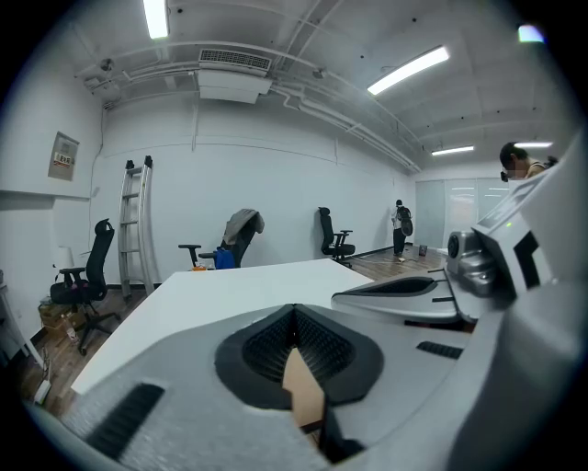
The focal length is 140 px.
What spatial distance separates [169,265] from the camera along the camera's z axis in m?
1.64

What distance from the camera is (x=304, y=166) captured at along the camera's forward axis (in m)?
2.43

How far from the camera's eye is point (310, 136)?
2.41 metres

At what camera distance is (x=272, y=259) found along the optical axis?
7.762ft

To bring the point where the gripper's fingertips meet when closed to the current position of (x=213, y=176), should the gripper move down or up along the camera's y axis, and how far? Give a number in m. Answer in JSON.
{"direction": "up", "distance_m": 0.927}

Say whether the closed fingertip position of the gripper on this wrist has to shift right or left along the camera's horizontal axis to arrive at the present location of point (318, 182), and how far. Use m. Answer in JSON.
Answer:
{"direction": "right", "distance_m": 0.481}

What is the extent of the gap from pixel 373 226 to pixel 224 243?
353.1 centimetres

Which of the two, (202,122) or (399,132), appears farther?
(399,132)

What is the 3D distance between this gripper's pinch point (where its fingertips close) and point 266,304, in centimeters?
32.1

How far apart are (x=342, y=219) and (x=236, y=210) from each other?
2.14m

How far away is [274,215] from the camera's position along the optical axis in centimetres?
229.5

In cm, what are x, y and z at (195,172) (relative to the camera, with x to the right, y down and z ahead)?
(-143.0, -91.4, 168.3)

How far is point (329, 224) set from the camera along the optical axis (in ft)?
8.36

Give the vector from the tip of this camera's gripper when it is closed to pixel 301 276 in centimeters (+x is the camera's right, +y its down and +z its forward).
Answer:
(2.8, 11.9, 45.2)

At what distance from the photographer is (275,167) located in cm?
220.0

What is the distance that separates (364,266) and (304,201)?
181.4 cm

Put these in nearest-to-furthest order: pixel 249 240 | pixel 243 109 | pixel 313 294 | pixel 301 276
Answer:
pixel 313 294 → pixel 301 276 → pixel 249 240 → pixel 243 109

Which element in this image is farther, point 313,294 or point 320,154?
point 320,154

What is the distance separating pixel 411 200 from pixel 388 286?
20.971 ft

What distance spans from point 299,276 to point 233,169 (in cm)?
202.8

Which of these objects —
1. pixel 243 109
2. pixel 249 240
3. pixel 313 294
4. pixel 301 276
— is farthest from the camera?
pixel 243 109

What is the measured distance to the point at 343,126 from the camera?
217.7 cm

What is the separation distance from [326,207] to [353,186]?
1.01m

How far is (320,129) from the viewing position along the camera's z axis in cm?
247.6

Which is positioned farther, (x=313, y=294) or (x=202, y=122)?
(x=202, y=122)

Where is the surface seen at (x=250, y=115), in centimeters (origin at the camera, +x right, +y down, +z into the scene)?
(-73.1, -204.1, 188.2)

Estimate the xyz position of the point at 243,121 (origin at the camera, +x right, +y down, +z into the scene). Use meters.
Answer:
(-0.832, -1.878, 1.855)
